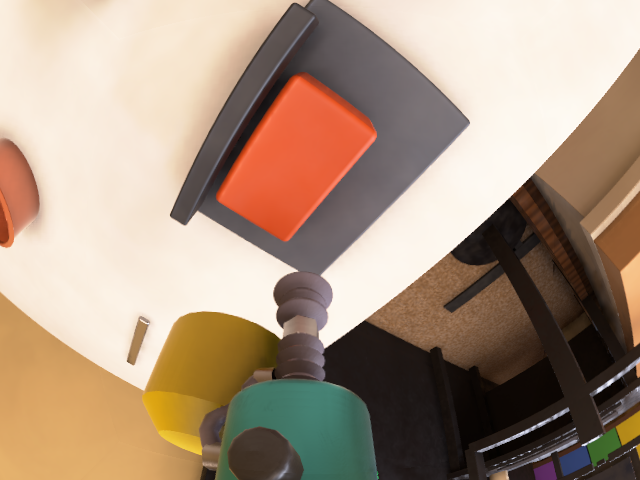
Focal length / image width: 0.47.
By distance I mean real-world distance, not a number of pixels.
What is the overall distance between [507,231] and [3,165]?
134.8cm

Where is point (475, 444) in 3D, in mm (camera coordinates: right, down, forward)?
(414, 545, 586)

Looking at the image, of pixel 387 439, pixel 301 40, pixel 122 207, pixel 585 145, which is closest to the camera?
pixel 301 40

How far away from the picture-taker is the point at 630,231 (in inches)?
12.31

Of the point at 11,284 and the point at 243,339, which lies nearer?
the point at 243,339

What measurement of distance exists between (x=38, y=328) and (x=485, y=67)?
4.517ft

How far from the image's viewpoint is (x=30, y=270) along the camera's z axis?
1.052ft

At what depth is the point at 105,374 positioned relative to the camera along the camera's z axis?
824 millimetres

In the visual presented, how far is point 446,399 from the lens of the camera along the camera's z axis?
48.29 inches

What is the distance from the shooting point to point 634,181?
1.028 feet

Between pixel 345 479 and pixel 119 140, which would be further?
pixel 119 140

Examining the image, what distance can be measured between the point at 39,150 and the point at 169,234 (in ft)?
0.612

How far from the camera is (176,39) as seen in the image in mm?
160

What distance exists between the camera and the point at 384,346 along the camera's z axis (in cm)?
132.4

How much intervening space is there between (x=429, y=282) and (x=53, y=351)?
154.4cm

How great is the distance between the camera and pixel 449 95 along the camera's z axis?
0.581 feet

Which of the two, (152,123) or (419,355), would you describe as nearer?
(152,123)

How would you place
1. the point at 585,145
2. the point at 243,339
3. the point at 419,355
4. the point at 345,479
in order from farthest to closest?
1. the point at 419,355
2. the point at 585,145
3. the point at 243,339
4. the point at 345,479

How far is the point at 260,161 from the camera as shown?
157mm

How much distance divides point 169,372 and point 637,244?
0.617 metres

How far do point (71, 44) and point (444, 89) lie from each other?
304 mm

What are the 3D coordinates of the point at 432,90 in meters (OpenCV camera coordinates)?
(0.070, -0.094, 0.161)

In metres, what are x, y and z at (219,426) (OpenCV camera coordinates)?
(-0.030, 0.055, 0.073)
